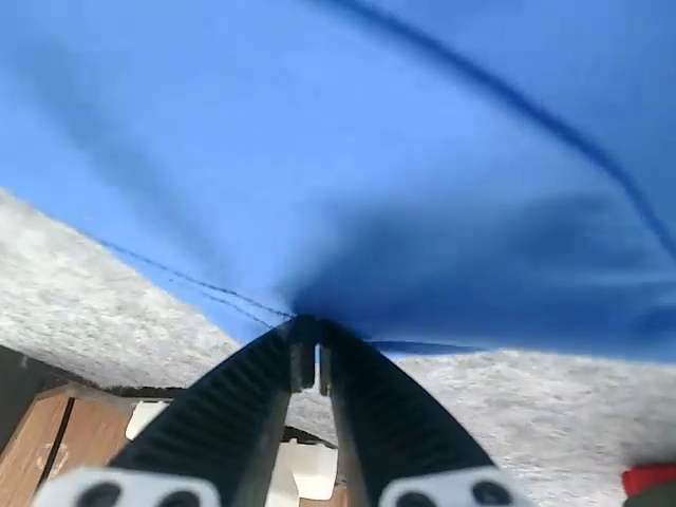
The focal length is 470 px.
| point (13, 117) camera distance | 9 cm |
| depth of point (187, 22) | 7 cm |
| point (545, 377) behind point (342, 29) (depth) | 6 cm |
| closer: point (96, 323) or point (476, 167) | point (476, 167) |
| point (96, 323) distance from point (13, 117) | 9 cm |
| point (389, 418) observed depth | 9 cm |
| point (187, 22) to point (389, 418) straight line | 8 cm |
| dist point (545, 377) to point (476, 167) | 8 cm |
